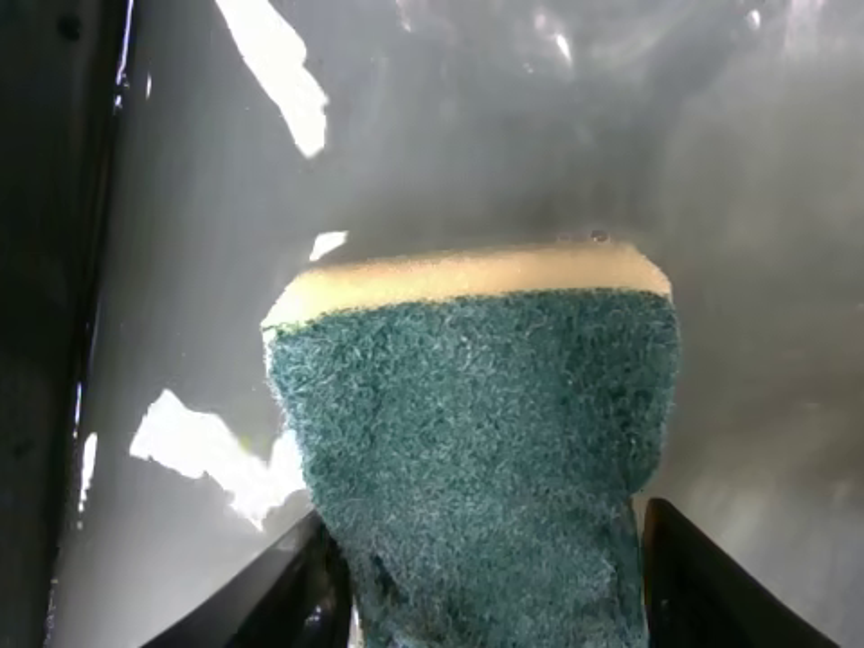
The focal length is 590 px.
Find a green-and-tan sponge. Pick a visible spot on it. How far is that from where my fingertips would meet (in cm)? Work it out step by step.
Where the fingertips would meet: at (491, 532), depth ~ 9.5 cm
Green-and-tan sponge: at (474, 368), depth ~ 7.0 cm
Ahead = object depth - fingertip depth = 7.0 - 9.5 = -2.5 cm
Right of the fingertips ~ -0.2 cm
Down from the fingertips ~ -2.9 cm
Total distance = sqrt(ahead**2 + right**2 + down**2) = sqrt((-2.5)**2 + (-0.2)**2 + (-2.9)**2) = 3.8 cm
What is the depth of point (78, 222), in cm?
9.2
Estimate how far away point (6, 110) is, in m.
0.07
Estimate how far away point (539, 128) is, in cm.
9.4
